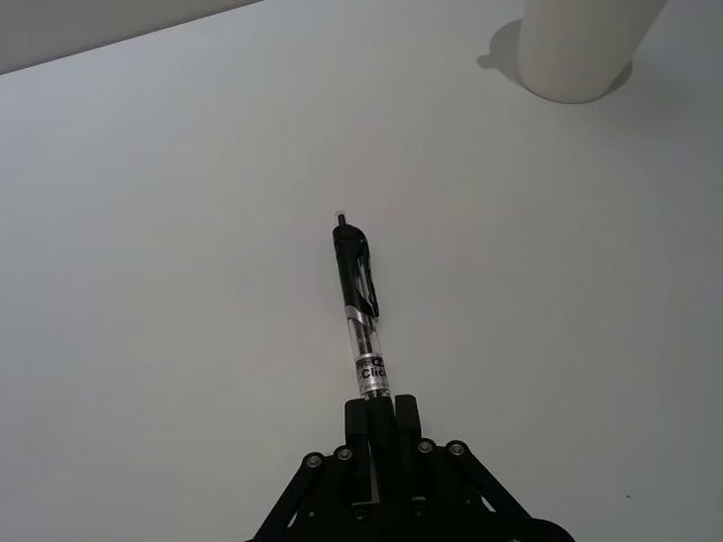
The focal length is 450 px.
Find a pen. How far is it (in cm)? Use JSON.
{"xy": [350, 239], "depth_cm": 20.4}
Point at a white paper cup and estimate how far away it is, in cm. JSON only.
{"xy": [578, 44], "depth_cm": 23.3}
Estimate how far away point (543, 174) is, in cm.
24.0
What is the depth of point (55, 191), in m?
0.228
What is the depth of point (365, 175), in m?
0.239
